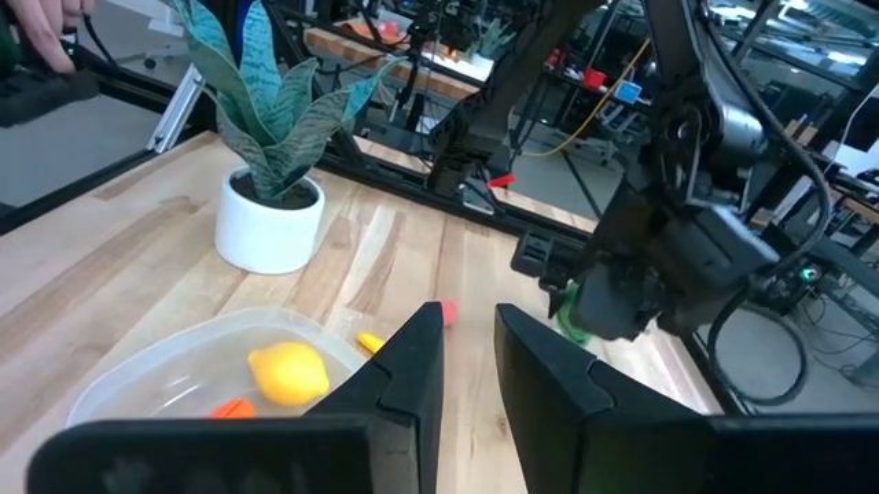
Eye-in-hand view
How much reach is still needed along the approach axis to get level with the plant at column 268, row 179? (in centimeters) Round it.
31 cm.
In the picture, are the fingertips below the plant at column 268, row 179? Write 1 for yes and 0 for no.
1.
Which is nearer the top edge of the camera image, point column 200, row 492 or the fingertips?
The fingertips are nearer the top of the camera image than point column 200, row 492.
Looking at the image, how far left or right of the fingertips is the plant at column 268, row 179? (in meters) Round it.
0.16 m left, approximately.
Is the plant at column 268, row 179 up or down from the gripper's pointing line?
In the gripper frame, the vertical direction toward the plant at column 268, row 179 is down.
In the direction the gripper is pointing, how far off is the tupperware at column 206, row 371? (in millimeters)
160 mm forward.
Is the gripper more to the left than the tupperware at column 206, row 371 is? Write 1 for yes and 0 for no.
0
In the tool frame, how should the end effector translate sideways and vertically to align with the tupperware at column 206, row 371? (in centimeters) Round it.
Move the gripper 17 cm left and 13 cm down.
